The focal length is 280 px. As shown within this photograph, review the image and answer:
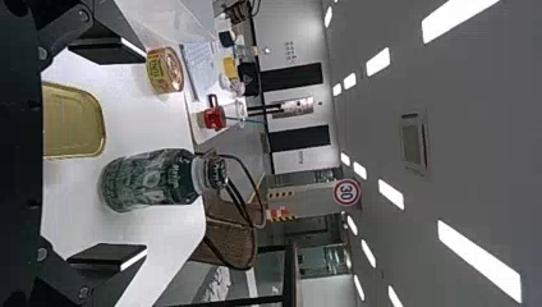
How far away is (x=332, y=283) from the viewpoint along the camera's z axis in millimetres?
8926

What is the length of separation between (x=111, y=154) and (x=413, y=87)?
4082mm

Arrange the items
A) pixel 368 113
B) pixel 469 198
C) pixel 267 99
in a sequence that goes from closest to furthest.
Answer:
pixel 469 198
pixel 368 113
pixel 267 99

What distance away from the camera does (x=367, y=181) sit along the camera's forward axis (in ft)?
21.144

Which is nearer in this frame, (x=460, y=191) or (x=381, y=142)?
(x=460, y=191)

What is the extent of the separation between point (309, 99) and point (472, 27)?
6850 mm

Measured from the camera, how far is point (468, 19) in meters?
2.519

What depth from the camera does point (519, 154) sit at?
2147mm

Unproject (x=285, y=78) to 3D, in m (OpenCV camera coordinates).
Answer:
(0.360, -2.435, 9.173)

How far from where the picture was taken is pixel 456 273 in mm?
3251

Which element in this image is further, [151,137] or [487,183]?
[487,183]

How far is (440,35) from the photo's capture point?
2971 millimetres

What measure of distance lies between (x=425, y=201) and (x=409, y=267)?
148.2 centimetres

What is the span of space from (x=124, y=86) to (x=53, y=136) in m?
0.204

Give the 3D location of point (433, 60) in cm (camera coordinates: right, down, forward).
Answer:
(183.3, -105.5, 317.1)

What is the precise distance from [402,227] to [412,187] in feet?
3.205

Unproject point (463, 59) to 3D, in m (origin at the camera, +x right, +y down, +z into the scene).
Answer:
(1.819, -0.896, 2.652)

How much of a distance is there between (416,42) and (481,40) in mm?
1197

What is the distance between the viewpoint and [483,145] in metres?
2.526

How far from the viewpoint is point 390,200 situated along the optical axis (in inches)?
202.47

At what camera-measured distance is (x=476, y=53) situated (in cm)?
247.3

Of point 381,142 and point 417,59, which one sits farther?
point 381,142

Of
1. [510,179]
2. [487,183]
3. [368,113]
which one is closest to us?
[510,179]
